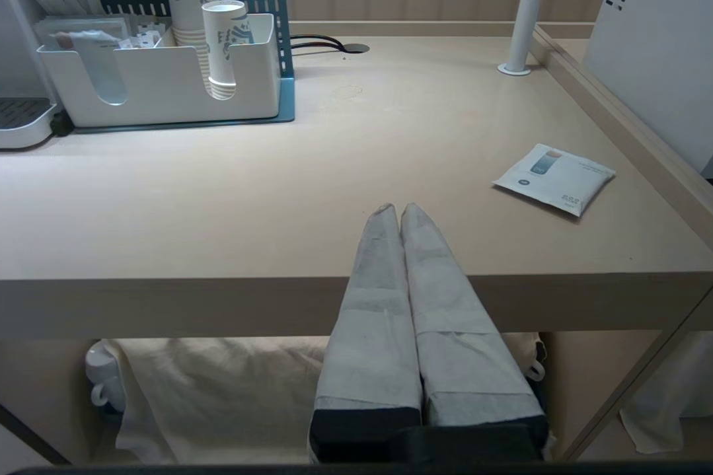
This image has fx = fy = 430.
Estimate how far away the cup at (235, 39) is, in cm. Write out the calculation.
Real span ≈ 5.6 cm
Edge pixels: (208, 43), (253, 38)
Span in pixels = √((253 - 208)² + (43 - 38)²) = 45 px
Distance from the camera = focal length × real span / span in pixels = 430 × 5.6 / 45 = 53.5 cm
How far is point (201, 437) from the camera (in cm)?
74.3
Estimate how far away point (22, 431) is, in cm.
58.9
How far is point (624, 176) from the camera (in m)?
0.502
